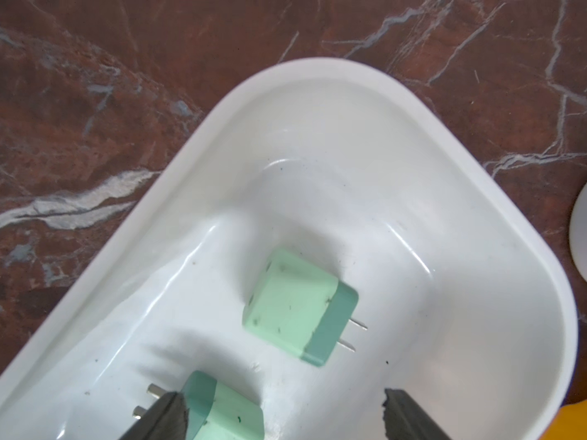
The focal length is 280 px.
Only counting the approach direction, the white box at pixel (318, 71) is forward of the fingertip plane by 0.038 m.
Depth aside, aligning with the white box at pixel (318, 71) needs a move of 0.010 m right and 0.095 m up.
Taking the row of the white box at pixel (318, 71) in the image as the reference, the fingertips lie below it.
